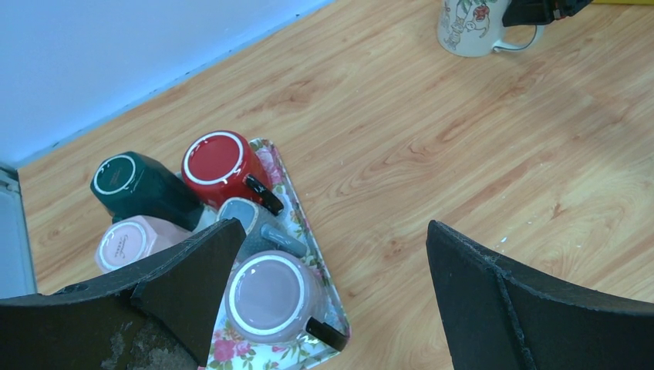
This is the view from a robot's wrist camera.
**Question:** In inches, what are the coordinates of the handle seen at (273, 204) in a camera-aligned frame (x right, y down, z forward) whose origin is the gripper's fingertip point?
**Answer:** (-2.7, 0.1, 9.6)

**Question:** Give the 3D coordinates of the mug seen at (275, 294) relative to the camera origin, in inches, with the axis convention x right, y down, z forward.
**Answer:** (-2.0, 3.8, 11.9)

